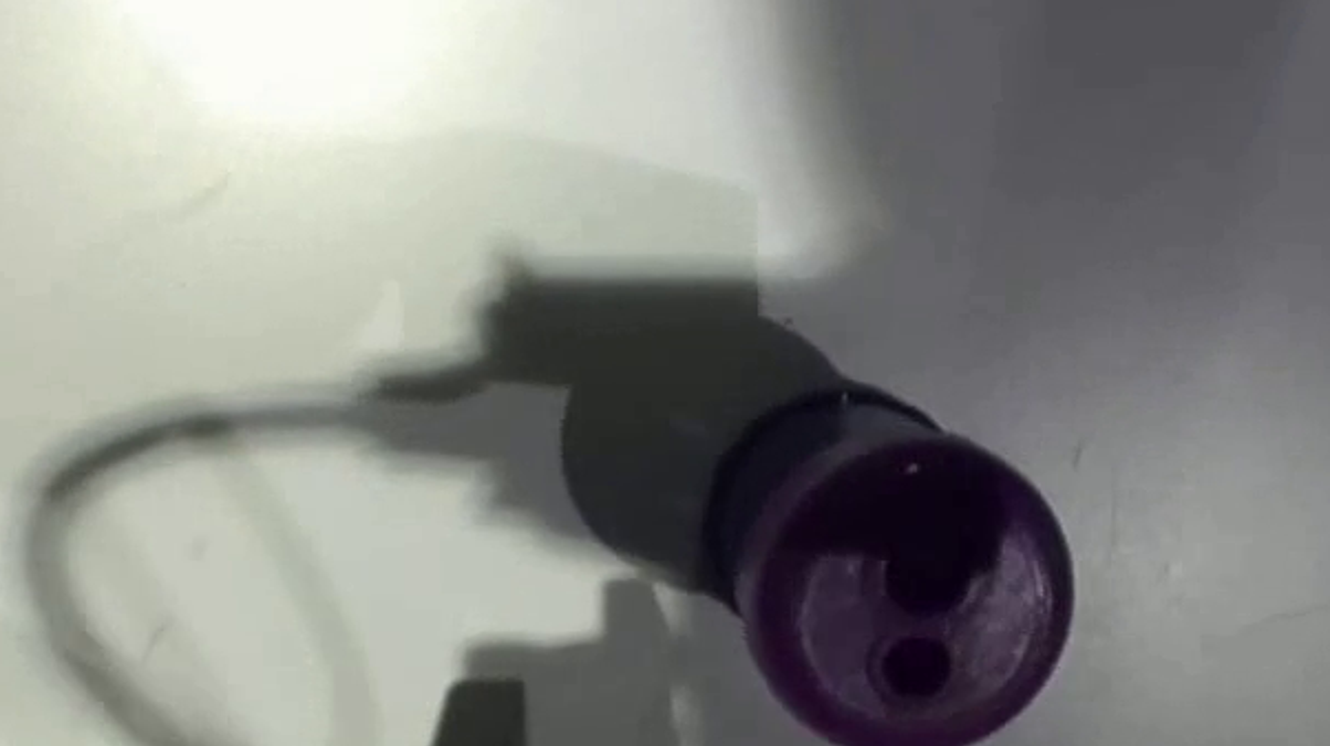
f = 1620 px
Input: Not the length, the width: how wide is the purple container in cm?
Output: 4.5
